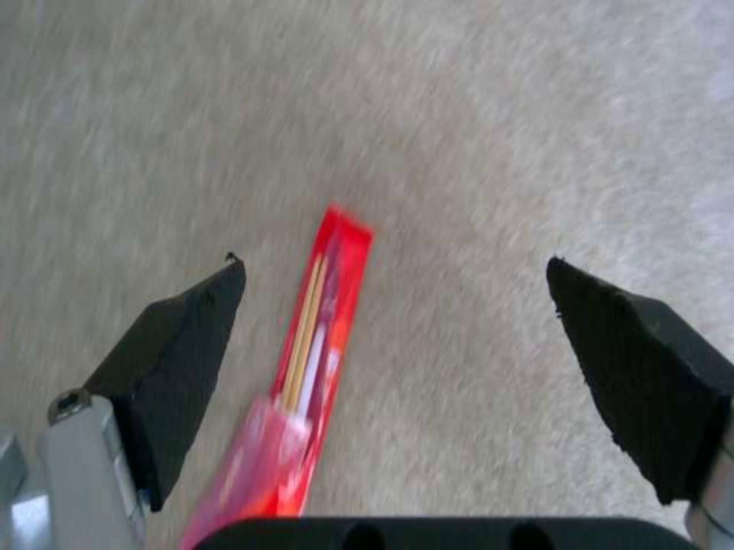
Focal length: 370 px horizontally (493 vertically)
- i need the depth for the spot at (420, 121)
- It's roughly 0.304 m from the lens.
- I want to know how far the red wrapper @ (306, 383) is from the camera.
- Looks like 0.254 m.
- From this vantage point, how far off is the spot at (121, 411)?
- Close to 0.070 m.
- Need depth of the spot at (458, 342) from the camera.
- It's roughly 0.303 m from the lens.
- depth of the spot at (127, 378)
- I'd say 0.073 m.
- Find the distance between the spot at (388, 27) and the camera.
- Estimated at 0.300 m.
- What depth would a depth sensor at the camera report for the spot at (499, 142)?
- Depth: 0.324 m.
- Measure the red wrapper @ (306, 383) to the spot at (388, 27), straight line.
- Looks like 0.221 m.
